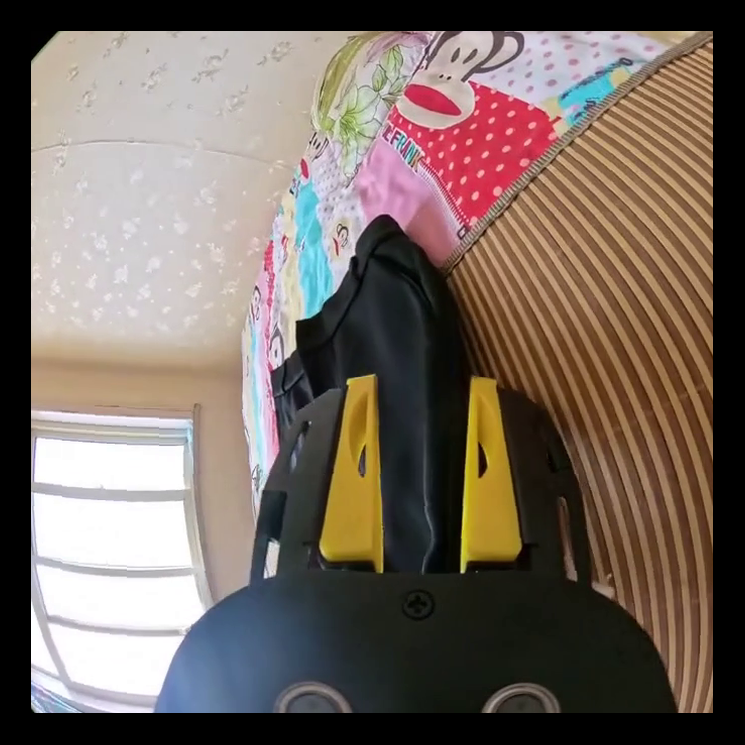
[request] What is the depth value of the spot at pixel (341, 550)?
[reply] Estimated at 6.0 cm.
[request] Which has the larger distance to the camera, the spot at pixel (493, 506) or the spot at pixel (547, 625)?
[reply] The spot at pixel (493, 506) is more distant.
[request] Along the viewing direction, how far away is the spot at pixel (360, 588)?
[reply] It's about 4.5 cm away.
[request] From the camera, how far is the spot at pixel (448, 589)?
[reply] Looks like 4.3 cm.
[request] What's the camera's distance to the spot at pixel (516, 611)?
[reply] Estimated at 3.6 cm.
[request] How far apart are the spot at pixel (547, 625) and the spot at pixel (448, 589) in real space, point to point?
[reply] The distance is about 2.1 cm.
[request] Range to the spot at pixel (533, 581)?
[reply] Around 4.1 cm.
